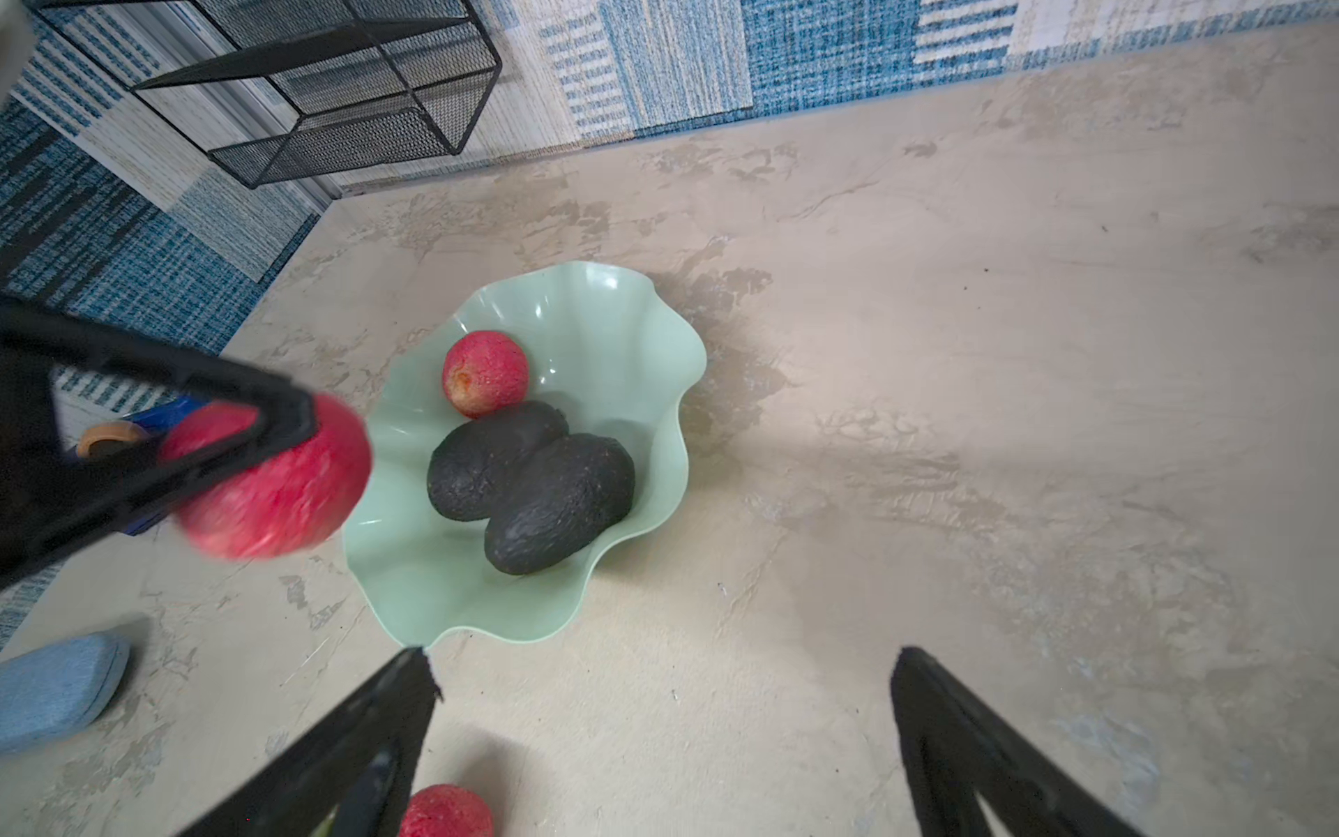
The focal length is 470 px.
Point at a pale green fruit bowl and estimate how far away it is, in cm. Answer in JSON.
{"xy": [616, 353], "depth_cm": 31.9}
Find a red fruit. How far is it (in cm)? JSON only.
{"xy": [485, 373], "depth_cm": 30.0}
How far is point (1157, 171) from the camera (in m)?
0.29
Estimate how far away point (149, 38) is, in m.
0.54
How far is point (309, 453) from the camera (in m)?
0.16
